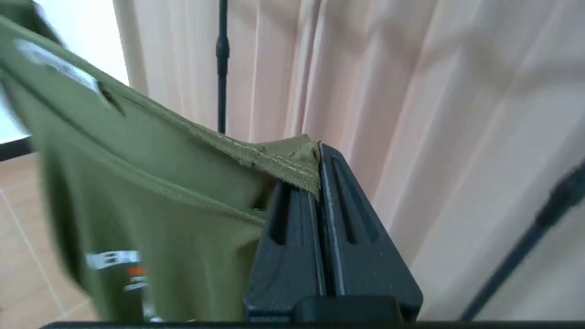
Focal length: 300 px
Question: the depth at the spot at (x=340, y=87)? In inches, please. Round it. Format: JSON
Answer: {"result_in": 33}

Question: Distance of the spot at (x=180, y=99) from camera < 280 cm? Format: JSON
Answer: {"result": true}

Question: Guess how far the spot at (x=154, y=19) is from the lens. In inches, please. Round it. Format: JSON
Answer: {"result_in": 44}

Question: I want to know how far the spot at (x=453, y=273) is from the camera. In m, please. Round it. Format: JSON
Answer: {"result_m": 0.88}

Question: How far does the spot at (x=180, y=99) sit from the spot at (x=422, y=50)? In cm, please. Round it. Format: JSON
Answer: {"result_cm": 96}

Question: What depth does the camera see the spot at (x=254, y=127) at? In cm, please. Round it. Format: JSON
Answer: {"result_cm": 104}

